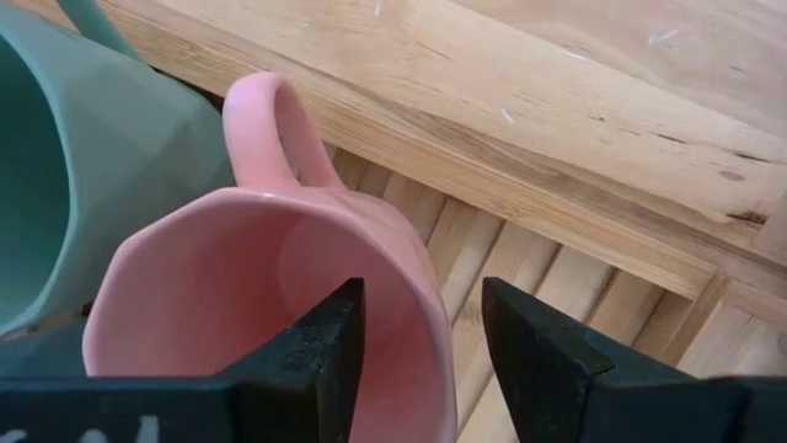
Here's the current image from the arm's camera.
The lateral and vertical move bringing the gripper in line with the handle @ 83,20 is 110 mm left and 72 mm up.
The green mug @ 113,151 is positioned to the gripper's left.
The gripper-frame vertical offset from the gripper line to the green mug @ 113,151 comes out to 39 mm up.
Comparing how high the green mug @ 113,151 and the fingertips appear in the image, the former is higher.
